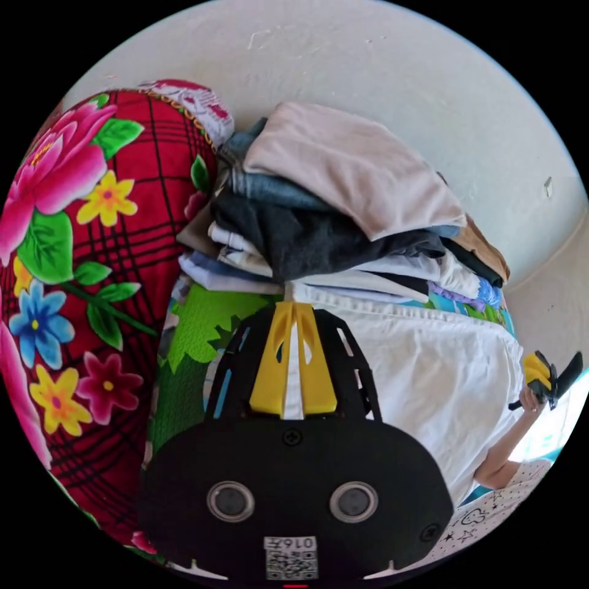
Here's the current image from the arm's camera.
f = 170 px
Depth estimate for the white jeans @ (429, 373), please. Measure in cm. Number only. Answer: 29.3
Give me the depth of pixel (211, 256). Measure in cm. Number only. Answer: 24.8
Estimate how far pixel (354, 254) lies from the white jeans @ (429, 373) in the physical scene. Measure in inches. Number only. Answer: 12.3
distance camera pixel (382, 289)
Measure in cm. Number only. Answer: 29.0
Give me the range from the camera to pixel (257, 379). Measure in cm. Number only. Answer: 7.0
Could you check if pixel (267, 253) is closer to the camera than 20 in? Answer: yes
